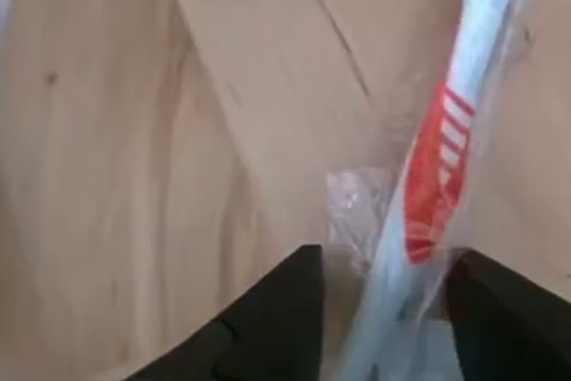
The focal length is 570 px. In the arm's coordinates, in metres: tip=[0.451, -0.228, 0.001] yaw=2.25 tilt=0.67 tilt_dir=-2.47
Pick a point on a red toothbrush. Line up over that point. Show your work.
Red toothbrush: at (452, 120)
Where the gripper would land: (388, 277)
Offset right in the image ≈ 0.010 m
Offset up in the image ≈ 0.023 m
Image right, in the arm's axes = (cos(yaw), sin(yaw)) = (cos(2.25), sin(2.25)) = (-0.628, 0.778)
Image up, in the arm's axes = (-sin(yaw), cos(yaw)) = (-0.778, -0.628)
Move = offset right × image right + offset up × image up = 0.010 × (-0.628, 0.778) + 0.023 × (-0.778, -0.628) = (-0.024, -0.007) m
Target = tip + move = (0.451, -0.228) + (-0.024, -0.007) = (0.427, -0.235) m
Length of the move = √((-0.024)² + (-0.007)²) = 0.025 m
Already lined up (within 0.02 m)? 0.025 ≥ 0.02, so no
